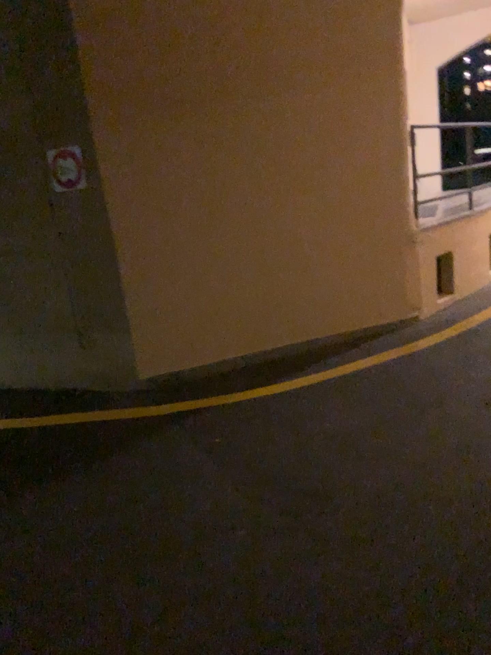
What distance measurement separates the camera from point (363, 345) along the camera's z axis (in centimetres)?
463

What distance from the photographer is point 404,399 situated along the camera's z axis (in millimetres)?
3467

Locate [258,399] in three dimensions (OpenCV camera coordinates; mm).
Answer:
(98, 556, 3814)

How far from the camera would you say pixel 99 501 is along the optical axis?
110 inches

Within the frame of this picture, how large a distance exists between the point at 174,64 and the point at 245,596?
3.52 m

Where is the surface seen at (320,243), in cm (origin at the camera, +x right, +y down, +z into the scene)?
(66, -68, 475)

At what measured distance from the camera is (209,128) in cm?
416

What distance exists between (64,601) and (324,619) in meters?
1.03

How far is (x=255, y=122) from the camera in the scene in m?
4.30

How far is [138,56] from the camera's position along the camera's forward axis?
3836mm

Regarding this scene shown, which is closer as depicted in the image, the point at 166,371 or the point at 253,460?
the point at 253,460

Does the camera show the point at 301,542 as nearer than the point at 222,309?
Yes

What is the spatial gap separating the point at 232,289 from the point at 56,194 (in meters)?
1.53

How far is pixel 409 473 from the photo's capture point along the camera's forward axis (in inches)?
104

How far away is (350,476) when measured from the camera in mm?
2713

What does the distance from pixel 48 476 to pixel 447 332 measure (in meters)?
3.29

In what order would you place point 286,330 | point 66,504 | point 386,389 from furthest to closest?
point 286,330 → point 386,389 → point 66,504

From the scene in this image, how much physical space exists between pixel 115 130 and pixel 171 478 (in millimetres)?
2458

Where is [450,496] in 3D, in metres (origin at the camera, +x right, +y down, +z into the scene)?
(0.92, 0.79, 2.43)

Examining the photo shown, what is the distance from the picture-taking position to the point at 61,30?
3578mm

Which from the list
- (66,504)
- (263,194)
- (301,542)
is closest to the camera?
(301,542)

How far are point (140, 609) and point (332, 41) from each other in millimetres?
4293

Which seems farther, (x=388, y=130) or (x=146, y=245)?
(x=388, y=130)
